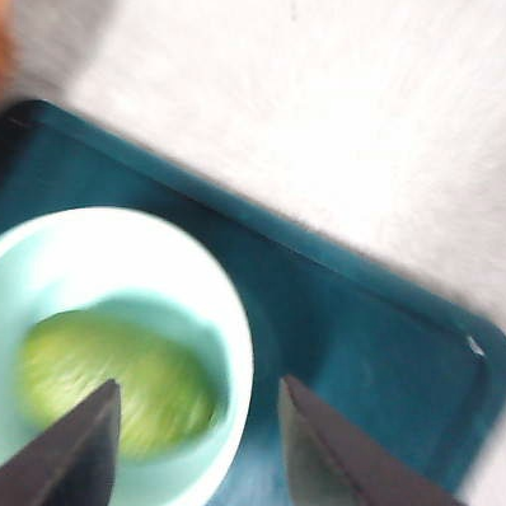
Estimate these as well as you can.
(1) What side-to-side motion aligns the claw with the dark blue tray seen at column 420, row 370?
Solution: 3.5 inches to the right.
(2) Along the approach axis only, how far from the fingertips to the bowl seen at column 123, row 262?
Solution: 4.7 inches.
(3) Find the left/right offset of the bowl seen at column 123, row 262 relative to the tips of the gripper.
Solution: 1.2 inches to the left.
(4) distance camera the dark blue tray seen at column 420, row 370
Solution: 9.1 inches.
